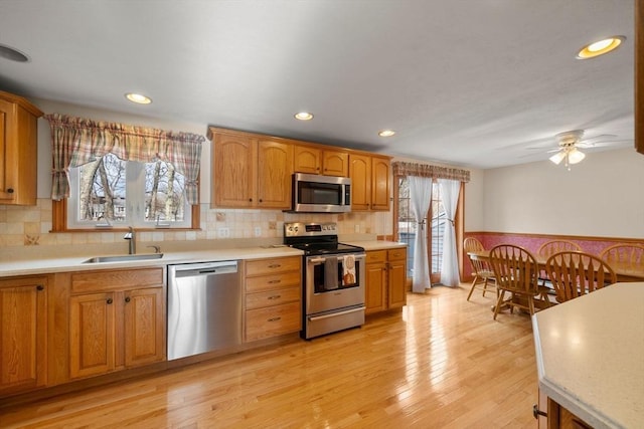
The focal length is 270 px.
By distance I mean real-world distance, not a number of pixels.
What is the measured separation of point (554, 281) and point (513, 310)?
1.06 m

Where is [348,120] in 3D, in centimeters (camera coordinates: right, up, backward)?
(27, 94, -267)

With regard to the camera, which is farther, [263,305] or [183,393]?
[263,305]

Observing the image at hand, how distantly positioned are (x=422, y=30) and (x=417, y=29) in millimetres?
29

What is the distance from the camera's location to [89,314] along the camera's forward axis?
76.5 inches

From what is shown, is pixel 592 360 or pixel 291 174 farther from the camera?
pixel 291 174

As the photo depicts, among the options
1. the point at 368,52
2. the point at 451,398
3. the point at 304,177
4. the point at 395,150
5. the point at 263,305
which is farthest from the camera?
the point at 395,150

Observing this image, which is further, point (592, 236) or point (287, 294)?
point (592, 236)

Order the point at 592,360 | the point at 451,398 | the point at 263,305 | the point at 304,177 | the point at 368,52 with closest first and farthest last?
the point at 592,360, the point at 368,52, the point at 451,398, the point at 263,305, the point at 304,177

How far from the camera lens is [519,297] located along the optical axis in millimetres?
3506

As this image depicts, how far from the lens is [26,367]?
1.78 m

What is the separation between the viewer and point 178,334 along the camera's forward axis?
2.21 metres

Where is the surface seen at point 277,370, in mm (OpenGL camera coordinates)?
(-370, -1290, -2223)

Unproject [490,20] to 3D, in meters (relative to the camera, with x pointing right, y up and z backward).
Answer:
(0.80, 0.93, -1.28)

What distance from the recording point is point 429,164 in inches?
183

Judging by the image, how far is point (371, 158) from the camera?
358 centimetres

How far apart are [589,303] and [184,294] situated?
2551mm

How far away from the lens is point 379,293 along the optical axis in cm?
330

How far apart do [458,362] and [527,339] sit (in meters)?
1.02

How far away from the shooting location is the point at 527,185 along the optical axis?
15.5ft

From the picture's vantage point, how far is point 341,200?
129 inches

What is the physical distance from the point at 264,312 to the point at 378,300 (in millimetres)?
1450

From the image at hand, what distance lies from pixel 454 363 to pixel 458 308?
1.51 metres
